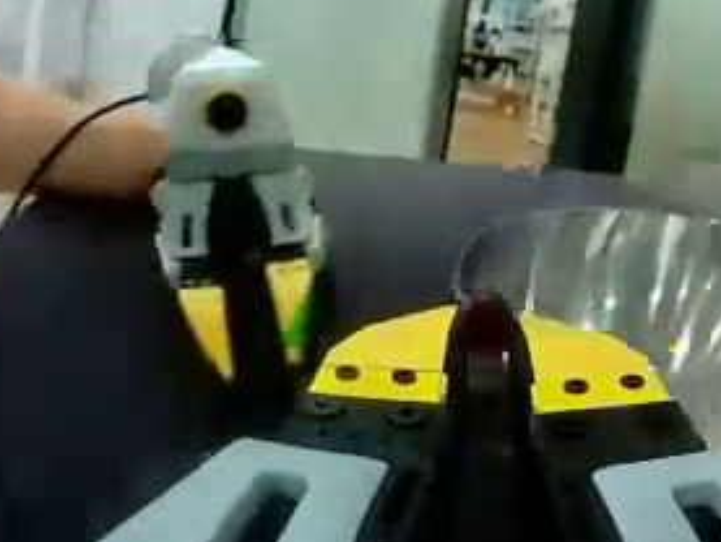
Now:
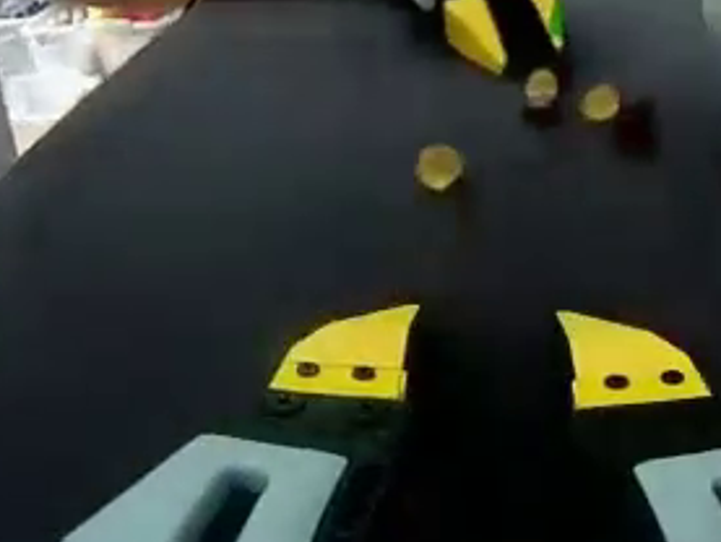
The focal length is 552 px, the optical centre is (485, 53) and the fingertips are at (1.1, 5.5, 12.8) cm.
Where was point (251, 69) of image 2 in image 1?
[56, 311]
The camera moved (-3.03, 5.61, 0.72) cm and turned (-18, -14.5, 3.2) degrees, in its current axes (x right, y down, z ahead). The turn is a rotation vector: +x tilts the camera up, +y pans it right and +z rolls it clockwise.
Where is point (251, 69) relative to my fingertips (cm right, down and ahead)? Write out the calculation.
Same point in image 1: (56, 311)
Lens distortion: too large to triangulate
Depth ≈ 26.2 cm
Right of the camera ≈ -11.9 cm
Down from the camera ≈ 0.8 cm
Offset = (right, down, depth) - fingertips = (-11.9, 0.8, 26.2) - (1.1, 5.5, 12.8) = (-13.0, -4.7, 13.4) cm
Between the fingers? no
